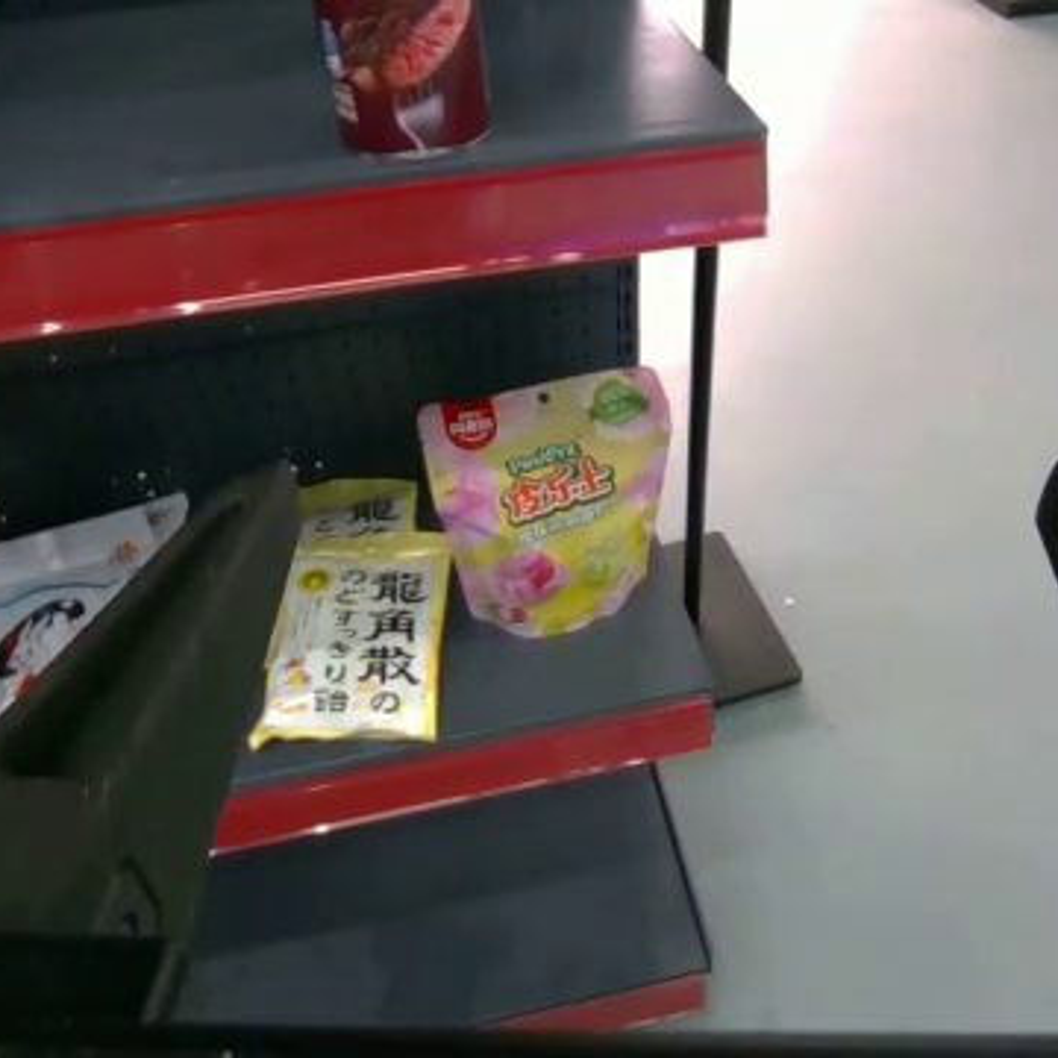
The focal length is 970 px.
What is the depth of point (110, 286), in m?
0.378
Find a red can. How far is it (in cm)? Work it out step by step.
Location: (401, 45)
Edges: (335, 80), (484, 70)
Size in the image = √((484 − 335)² + (80 − 70)²) = 149 px
Real size ≈ 5.9 cm
Distance = focal length × real size ÷ size in the image = 970 × 5.9 ÷ 149 = 38.4 cm
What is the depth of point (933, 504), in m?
1.572
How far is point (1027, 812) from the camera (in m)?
1.210
